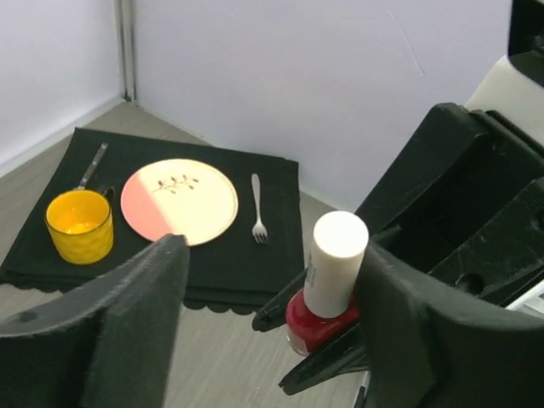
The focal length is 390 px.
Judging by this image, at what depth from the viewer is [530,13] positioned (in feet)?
0.394

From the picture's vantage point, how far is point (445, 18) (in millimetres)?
562

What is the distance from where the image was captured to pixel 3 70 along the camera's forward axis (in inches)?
25.38

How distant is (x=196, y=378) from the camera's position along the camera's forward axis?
1.772 feet

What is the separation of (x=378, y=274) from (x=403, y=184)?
0.059m

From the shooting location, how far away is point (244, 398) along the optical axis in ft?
1.755

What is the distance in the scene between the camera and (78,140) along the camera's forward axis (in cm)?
77.2

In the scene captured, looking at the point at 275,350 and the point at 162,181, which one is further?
the point at 162,181

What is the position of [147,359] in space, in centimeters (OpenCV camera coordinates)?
(-3.2, 4.0, 10.2)

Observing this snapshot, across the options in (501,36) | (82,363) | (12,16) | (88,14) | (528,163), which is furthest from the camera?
(88,14)

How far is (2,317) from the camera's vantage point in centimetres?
54.1

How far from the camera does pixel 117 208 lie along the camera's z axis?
2.254 feet

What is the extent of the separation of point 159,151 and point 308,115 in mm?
311

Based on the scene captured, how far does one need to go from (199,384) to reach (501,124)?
0.510 m

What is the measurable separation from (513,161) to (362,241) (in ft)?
0.255

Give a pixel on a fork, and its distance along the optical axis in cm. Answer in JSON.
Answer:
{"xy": [257, 208], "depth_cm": 75.4}

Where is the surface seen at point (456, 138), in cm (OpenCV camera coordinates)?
(6.9, -2.5, 14.5)
